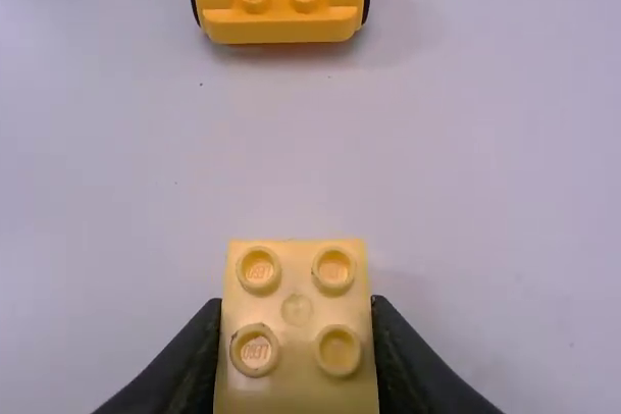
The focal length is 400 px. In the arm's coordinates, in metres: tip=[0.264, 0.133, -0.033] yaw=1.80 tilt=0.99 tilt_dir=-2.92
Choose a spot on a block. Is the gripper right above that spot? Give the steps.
Block: at (297, 332)
Where the gripper would land: (298, 320)
Error right in the image ≈ 0.000 m
Error up in the image ≈ -0.005 m
Image right, in the arm's axes = (cos(yaw), sin(yaw)) = (cos(1.80), sin(1.80)) = (-0.227, 0.974)
Image up, in the arm's axes = (-sin(yaw), cos(yaw)) = (-0.974, -0.227)
Move = error right × image right + error up × image up = 0.000 × (-0.227, 0.974) + (-0.005) × (-0.974, -0.227) = (0.005, 0.001) m
Goal = tip + move = (0.264, 0.133) + (0.005, 0.001) = (0.269, 0.134) m
Length of the move = √(0.005² + 0.001²) = 0.005 m
Lined up (within 0.02 m)? 0.005 < 0.02, so yes
